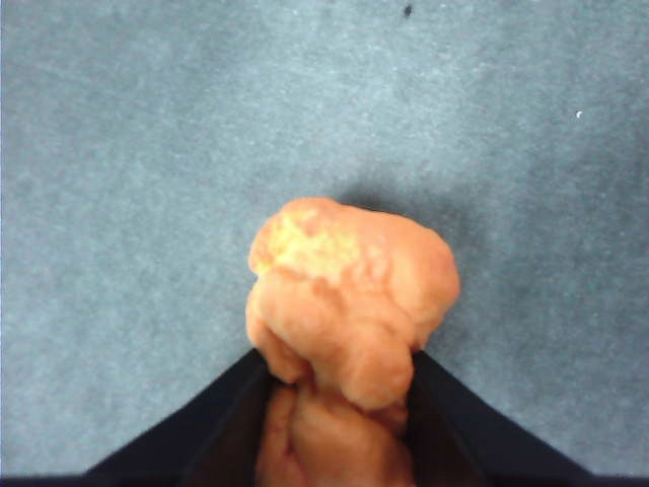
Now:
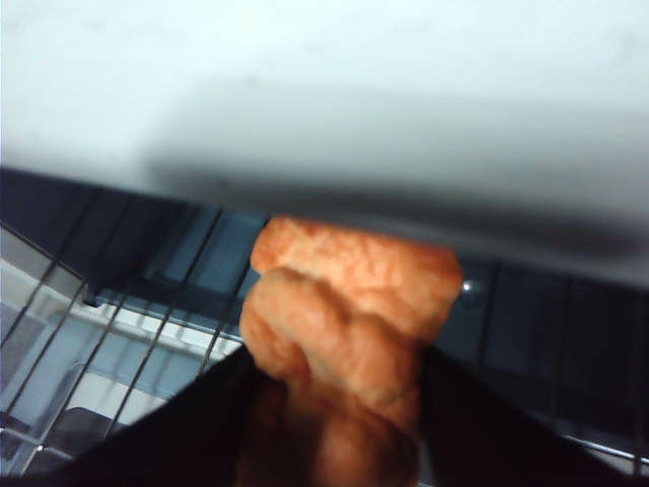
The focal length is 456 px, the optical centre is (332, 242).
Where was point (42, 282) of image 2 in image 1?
out of view
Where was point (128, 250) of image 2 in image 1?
out of view
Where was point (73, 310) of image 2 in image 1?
out of view
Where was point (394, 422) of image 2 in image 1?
moved
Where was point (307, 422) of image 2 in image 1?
moved
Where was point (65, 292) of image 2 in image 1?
out of view
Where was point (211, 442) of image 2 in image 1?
on the gripper
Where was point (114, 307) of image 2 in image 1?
out of view
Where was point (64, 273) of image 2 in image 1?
out of view
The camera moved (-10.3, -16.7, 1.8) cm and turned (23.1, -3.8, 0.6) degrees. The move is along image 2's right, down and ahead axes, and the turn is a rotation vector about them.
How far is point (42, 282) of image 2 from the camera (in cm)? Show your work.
Same point in image 1: out of view, so can't triangulate
Depth by eye ≈ 20.2 cm
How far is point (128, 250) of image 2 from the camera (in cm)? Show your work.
Same point in image 1: out of view, so can't triangulate
Depth by eye ≈ 24.5 cm
